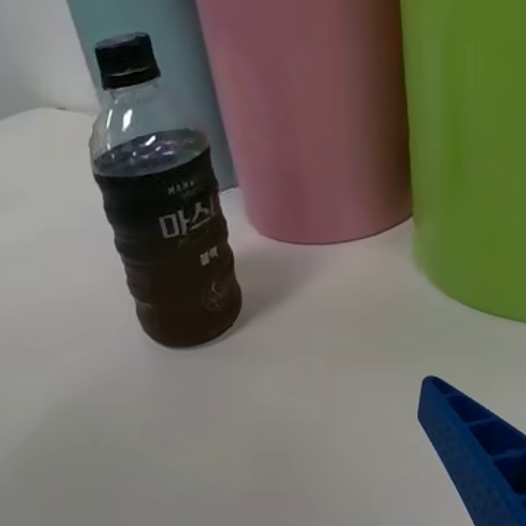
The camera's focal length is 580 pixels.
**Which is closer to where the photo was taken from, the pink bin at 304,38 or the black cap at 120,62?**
black cap

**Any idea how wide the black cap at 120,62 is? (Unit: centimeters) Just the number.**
2.8

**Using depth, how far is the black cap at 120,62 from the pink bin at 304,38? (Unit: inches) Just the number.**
4.9

